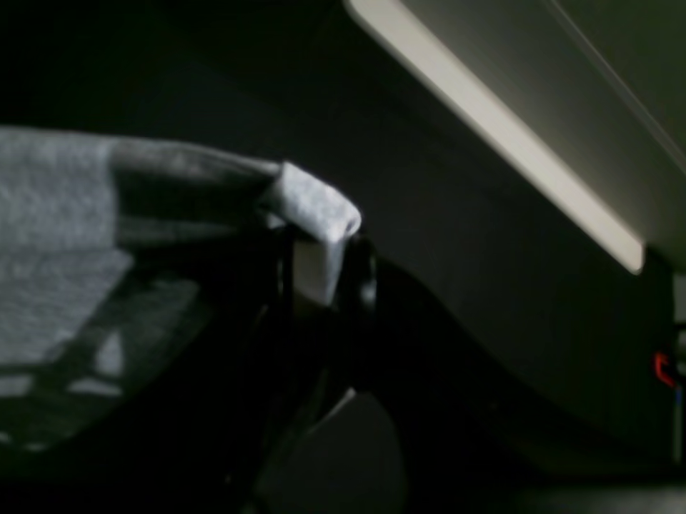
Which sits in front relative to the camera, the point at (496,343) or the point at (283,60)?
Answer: Going with the point at (283,60).
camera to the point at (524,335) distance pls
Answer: I'd estimate 423 millimetres.
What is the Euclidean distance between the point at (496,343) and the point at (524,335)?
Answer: The distance is about 48 millimetres.
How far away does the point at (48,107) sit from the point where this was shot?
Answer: 223 millimetres from the camera.
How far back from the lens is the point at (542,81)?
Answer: Estimated at 436 millimetres.
